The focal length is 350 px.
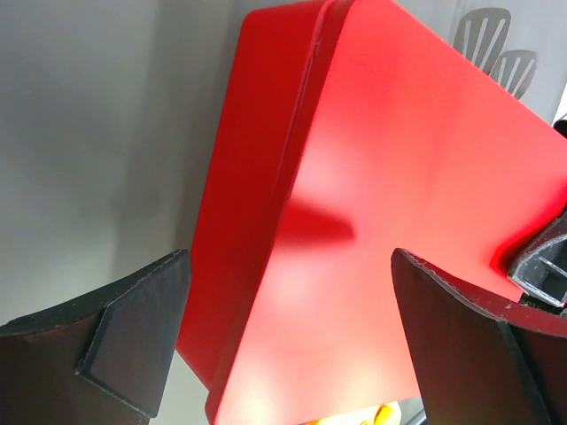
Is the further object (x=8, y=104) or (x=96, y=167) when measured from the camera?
(x=96, y=167)

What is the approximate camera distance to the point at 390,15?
0.417ft

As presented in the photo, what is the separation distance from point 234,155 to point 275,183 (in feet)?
0.120

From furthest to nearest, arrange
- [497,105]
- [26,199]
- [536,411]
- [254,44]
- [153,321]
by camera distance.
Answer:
[497,105]
[254,44]
[26,199]
[153,321]
[536,411]

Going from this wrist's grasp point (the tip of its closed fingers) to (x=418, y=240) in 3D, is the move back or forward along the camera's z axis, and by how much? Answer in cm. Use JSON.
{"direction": "forward", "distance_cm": 3.2}

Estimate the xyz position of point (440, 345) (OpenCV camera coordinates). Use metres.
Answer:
(0.043, 0.038, 0.098)

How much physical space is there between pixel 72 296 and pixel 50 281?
12 millimetres

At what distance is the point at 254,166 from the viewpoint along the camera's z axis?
148 mm

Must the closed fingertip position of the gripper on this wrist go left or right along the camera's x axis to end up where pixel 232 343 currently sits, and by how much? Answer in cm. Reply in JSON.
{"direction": "left", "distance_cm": 2.4}

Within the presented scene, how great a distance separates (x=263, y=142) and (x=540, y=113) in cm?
64.7

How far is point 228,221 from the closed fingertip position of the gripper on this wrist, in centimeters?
3.4

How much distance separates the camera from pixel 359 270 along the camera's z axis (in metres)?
0.165

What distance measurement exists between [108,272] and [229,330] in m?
0.065

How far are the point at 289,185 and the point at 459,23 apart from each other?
0.957 feet

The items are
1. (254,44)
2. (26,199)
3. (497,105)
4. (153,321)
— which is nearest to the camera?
(153,321)

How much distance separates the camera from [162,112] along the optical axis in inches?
6.22

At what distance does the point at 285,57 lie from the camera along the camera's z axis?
13.9cm

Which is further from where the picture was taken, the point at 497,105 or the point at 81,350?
the point at 497,105

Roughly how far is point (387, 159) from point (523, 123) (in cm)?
10.5

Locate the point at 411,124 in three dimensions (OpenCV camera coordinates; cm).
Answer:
(5.4, -3.9, 15.2)

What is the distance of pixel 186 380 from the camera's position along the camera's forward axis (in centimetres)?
21.5

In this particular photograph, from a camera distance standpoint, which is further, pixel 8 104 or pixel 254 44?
pixel 254 44

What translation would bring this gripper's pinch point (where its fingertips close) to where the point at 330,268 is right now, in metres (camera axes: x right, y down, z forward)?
(0.018, 0.006, 0.005)

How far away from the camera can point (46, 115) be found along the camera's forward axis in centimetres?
12.9

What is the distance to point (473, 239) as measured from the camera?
0.683ft

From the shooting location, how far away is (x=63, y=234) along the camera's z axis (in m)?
0.144

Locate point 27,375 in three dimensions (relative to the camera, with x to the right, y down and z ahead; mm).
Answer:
(-46, 29, 61)
